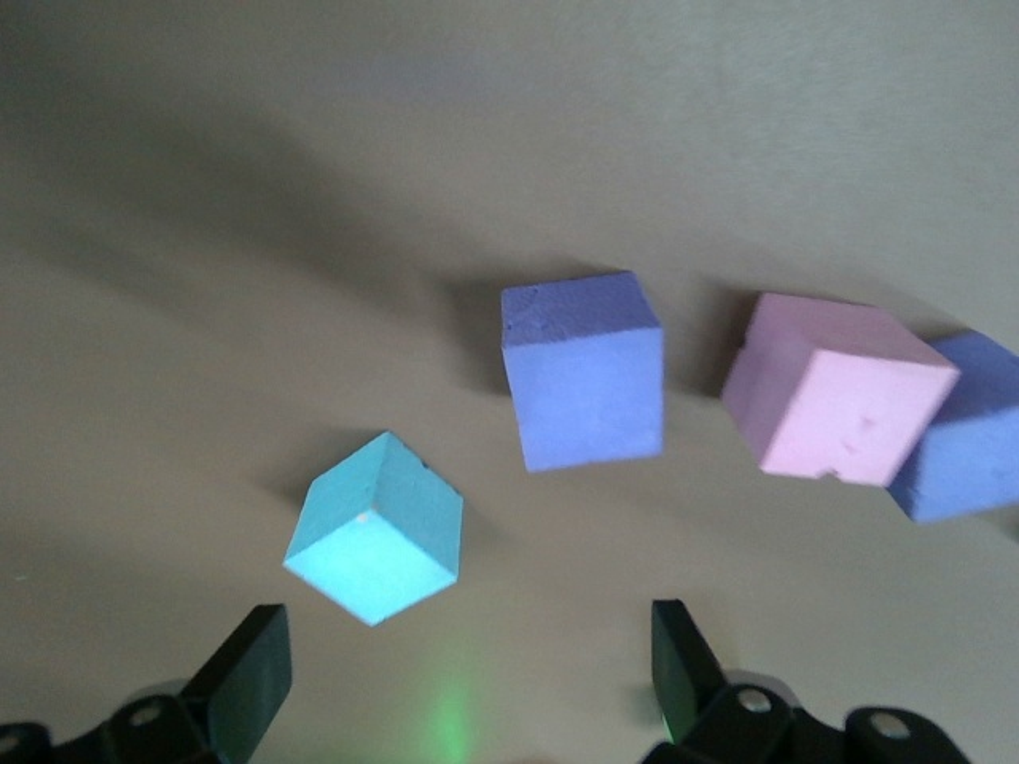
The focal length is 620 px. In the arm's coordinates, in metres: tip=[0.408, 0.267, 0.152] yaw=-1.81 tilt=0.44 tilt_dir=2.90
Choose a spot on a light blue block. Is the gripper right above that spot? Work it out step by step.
Light blue block: at (376, 537)
Going straight down, the gripper lands at: (485, 335)
Error right in the image: about -0.052 m
Error up in the image: about -0.074 m
Image right, in the arm's axes = (cos(yaw), sin(yaw)) = (cos(-1.81), sin(-1.81)) = (-0.237, -0.972)
Image up, in the arm's axes = (-sin(yaw), cos(yaw)) = (0.972, -0.237)
Move = error right * image right + error up * image up = -0.052 * (-0.237, -0.972) + (-0.074) * (0.972, -0.237) = (-0.060, 0.068) m
Target = tip + move = (0.408, 0.267) + (-0.060, 0.068) = (0.348, 0.335) m
Distance to move = sqrt((-0.060)^2 + 0.068^2) = 0.091 m
Lined up (within 0.02 m)? 0.091 >= 0.02, so no
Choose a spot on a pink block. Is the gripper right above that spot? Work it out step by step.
Pink block: at (833, 390)
Going straight down, the gripper lands at: (485, 335)
Error right in the image: about 0.141 m
Error up in the image: about 0.004 m
Image right, in the arm's axes = (cos(yaw), sin(yaw)) = (cos(-1.81), sin(-1.81)) = (-0.237, -0.972)
Image up, in the arm's axes = (-sin(yaw), cos(yaw)) = (0.972, -0.237)
Move = error right * image right + error up * image up = 0.141 * (-0.237, -0.972) + 0.004 * (0.972, -0.237) = (-0.030, -0.138) m
Target = tip + move = (0.408, 0.267) + (-0.030, -0.138) = (0.378, 0.129) m
Distance to move = sqrt((-0.030)^2 + (-0.138)^2) = 0.141 m
Lined up (within 0.02 m)? 0.141 >= 0.02, so no
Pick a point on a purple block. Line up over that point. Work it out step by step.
Purple block: at (960, 470)
Going straight down, the gripper lands at: (485, 335)
Error right in the image: about 0.212 m
Error up in the image: about -0.041 m
Image right, in the arm's axes = (cos(yaw), sin(yaw)) = (cos(-1.81), sin(-1.81)) = (-0.237, -0.972)
Image up, in the arm's axes = (-sin(yaw), cos(yaw)) = (0.972, -0.237)
Move = error right * image right + error up * image up = 0.212 * (-0.237, -0.972) + (-0.041) * (0.972, -0.237) = (-0.090, -0.196) m
Target = tip + move = (0.408, 0.267) + (-0.090, -0.196) = (0.318, 0.071) m
Distance to move = sqrt((-0.090)^2 + (-0.196)^2) = 0.216 m
Lined up before moving (within 0.02 m)? 0.216 >= 0.02, so no
